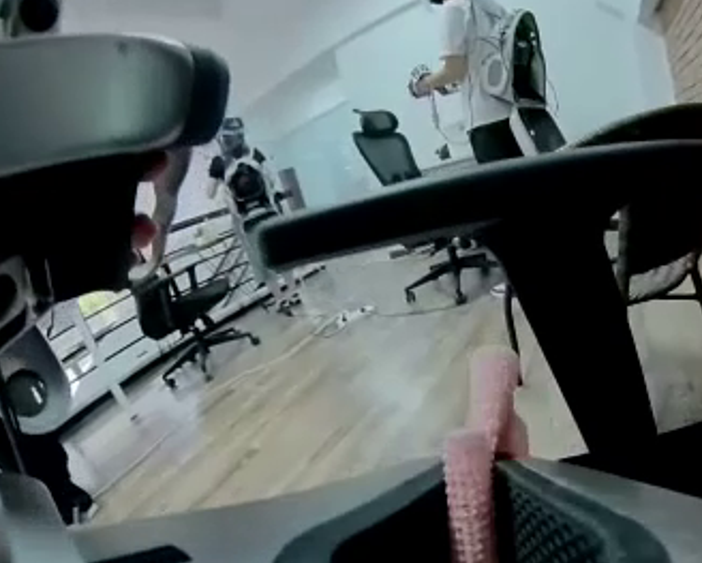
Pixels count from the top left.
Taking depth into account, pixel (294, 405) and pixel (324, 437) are 330 mm apart.
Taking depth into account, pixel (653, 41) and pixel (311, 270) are 3993 mm apart.
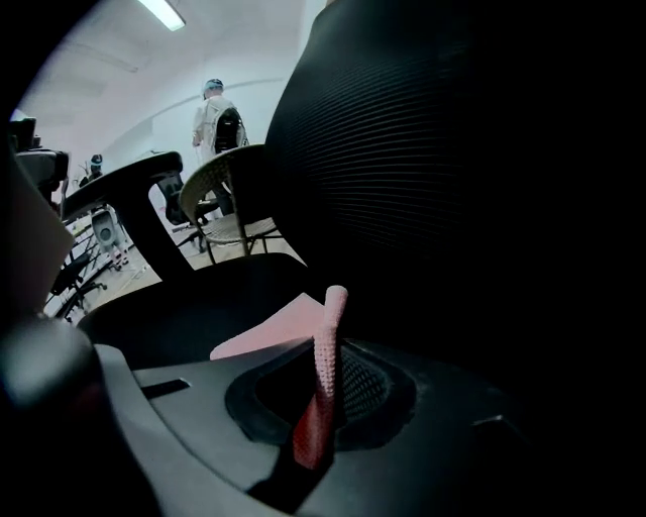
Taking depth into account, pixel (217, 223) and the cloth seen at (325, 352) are 837 mm apart.
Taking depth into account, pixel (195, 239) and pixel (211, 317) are 2197 mm apart.
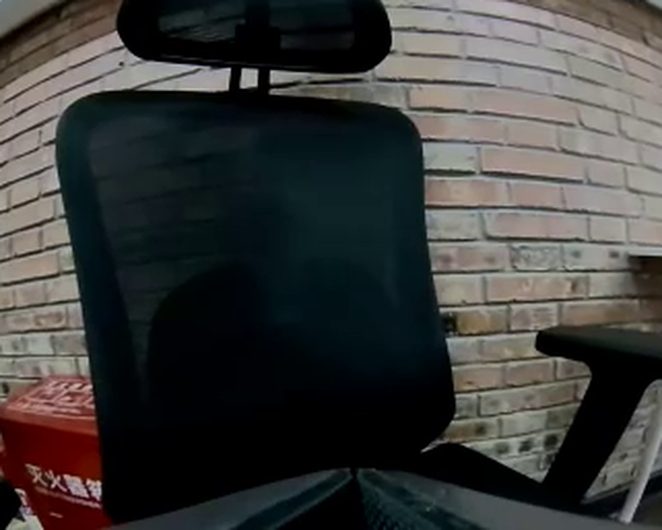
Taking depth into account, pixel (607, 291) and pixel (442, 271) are 366 mm apart.
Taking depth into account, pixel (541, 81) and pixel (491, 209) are 287 mm apart.
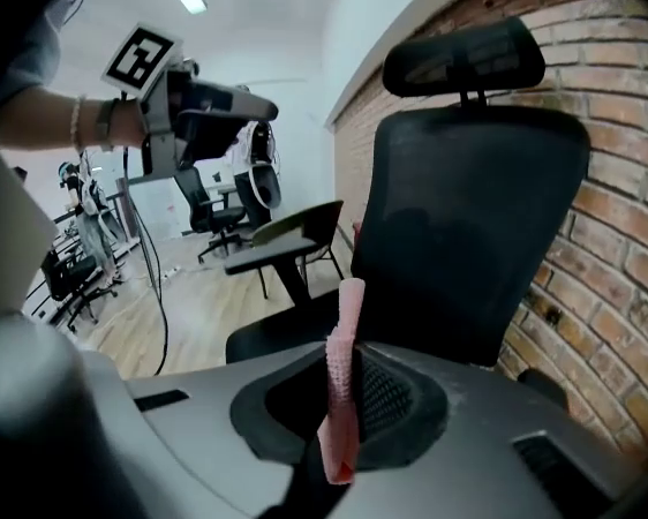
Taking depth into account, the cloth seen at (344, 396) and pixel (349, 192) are 1788 mm apart.
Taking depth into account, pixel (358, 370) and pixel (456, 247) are 342 mm apart.
